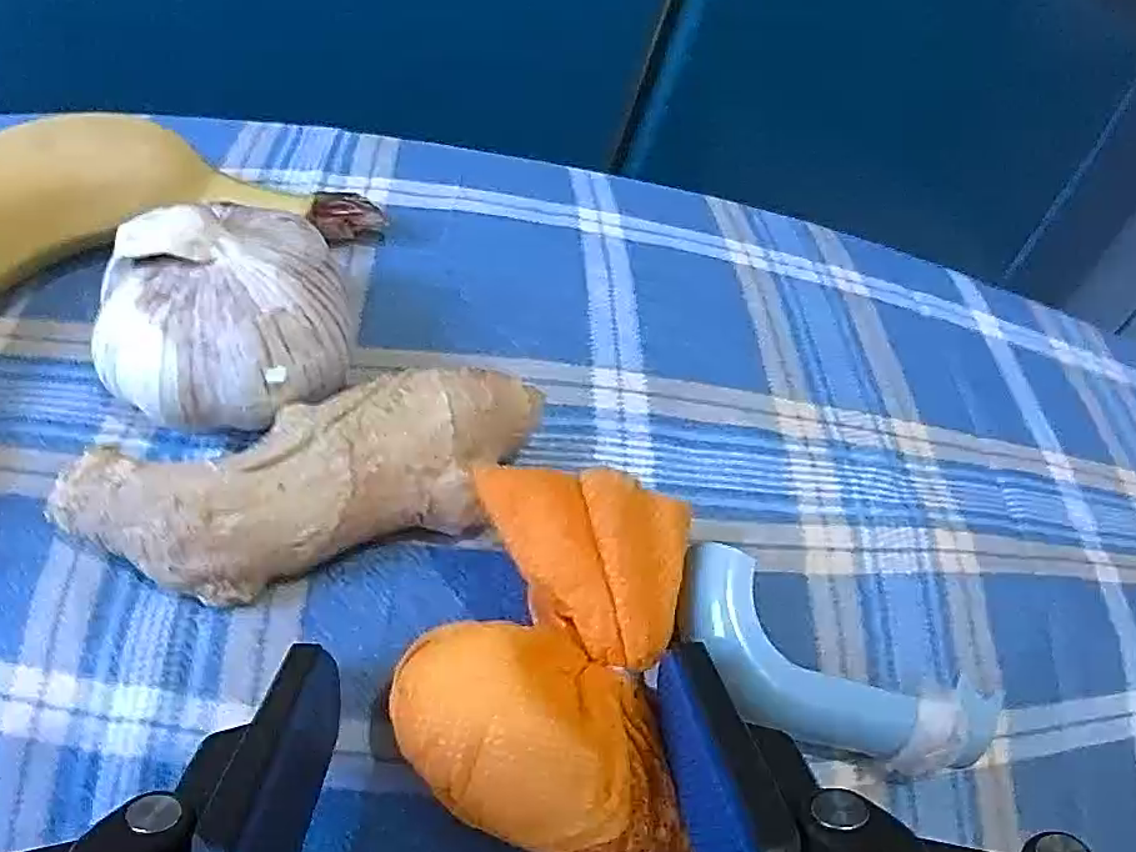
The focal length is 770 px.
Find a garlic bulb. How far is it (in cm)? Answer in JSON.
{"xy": [226, 317], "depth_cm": 13.1}
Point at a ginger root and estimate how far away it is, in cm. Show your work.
Pixel: (380, 459)
Opposite edges: (283, 409), (322, 561)
Size in pixels = sqrt((322 - 283)**2 + (561 - 409)**2) = 157 px
Actual size ~ 2.8 cm
Distance from the camera = focal length * actual size / size in pixels = 770 * 2.8 / 157 = 13.7 cm
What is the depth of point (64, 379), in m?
0.152
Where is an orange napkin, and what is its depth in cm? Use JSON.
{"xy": [533, 735], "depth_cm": 10.1}
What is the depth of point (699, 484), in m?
0.165
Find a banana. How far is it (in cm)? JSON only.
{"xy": [33, 194], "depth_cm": 14.9}
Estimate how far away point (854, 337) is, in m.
0.212
